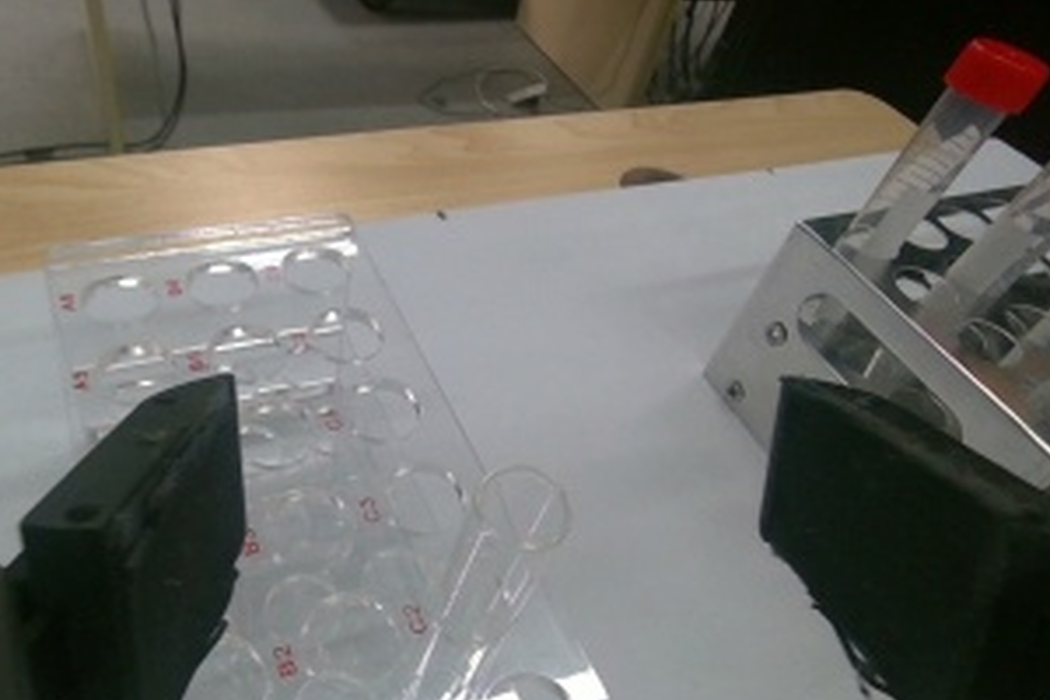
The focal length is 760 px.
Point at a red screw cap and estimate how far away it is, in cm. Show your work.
Position in the image: (995, 71)
Edge pixels: (960, 55), (1035, 93)
Size in the image = sqrt((1035 - 960)^2 + (93 - 55)^2) = 84 px
Actual size ≈ 2.1 cm
Depth = focal length * actual size / size in the image = 760 * 2.1 / 84 = 19.0 cm
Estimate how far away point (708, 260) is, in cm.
34.7
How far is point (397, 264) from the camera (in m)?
0.311
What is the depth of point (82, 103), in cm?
160.1
